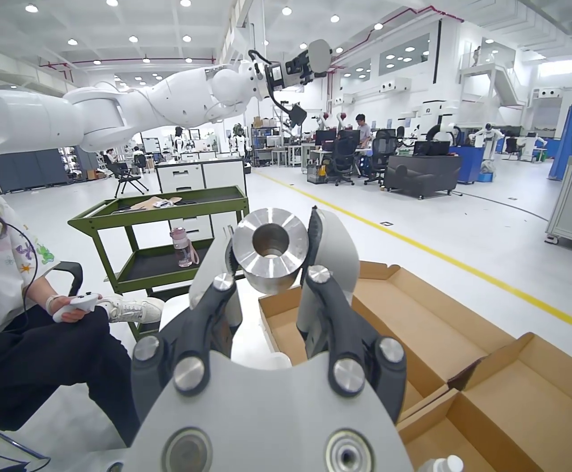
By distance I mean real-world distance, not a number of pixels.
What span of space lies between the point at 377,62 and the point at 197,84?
24.139 ft

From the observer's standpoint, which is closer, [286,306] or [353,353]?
[353,353]

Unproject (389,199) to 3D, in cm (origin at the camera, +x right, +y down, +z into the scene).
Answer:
(165.1, -39.5, 319.8)

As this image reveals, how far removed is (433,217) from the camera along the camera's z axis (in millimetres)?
2450

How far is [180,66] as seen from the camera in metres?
6.172

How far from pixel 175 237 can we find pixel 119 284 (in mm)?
315

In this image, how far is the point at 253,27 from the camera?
13.753ft

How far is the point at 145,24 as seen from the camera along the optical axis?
14.955ft

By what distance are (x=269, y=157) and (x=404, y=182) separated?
4.067 meters

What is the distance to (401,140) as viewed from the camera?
3827 millimetres

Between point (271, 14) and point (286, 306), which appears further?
point (271, 14)

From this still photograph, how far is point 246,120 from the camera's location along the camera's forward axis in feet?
20.202

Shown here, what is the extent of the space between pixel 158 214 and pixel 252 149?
579.5 cm

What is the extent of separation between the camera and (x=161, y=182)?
172.6 cm

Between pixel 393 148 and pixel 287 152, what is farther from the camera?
pixel 287 152

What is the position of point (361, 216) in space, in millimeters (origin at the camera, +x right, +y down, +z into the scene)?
(992, -107, 2616)

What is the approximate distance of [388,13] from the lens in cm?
458.3
